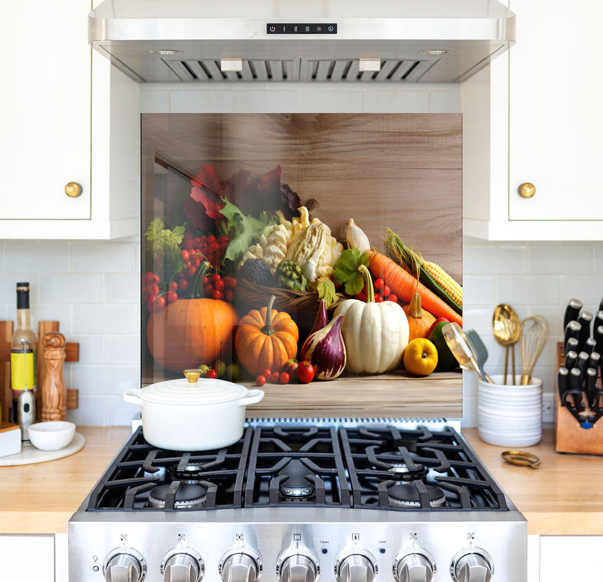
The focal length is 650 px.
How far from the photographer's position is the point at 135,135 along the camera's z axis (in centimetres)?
190

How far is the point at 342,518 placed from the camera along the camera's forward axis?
1.33 meters

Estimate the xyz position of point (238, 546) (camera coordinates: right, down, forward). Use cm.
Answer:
(-13, 52, 132)

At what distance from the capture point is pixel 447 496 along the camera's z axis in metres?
1.50

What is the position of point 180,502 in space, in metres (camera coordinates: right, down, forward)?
(-0.26, 0.45, 1.40)

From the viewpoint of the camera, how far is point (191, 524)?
132cm

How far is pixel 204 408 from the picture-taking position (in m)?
1.60

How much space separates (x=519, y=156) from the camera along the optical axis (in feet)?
5.17

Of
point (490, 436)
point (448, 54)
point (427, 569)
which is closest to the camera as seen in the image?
point (427, 569)

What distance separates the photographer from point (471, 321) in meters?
2.00

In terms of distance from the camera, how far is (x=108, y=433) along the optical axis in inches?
76.3

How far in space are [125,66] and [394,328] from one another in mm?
1051

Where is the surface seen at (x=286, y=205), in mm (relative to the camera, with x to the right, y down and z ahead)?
(-45, -256, 1946)

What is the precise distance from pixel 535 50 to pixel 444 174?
47cm

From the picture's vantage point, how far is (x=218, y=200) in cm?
195

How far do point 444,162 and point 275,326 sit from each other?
2.31 ft

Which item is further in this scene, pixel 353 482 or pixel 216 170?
pixel 216 170

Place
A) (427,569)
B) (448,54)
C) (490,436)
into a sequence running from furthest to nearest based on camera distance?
(490,436) > (448,54) > (427,569)

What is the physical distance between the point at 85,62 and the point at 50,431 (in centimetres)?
95

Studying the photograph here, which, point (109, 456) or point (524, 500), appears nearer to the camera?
point (524, 500)

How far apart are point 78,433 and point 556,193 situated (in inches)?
58.1

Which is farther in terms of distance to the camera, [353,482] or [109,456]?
[109,456]

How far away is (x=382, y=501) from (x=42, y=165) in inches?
44.1
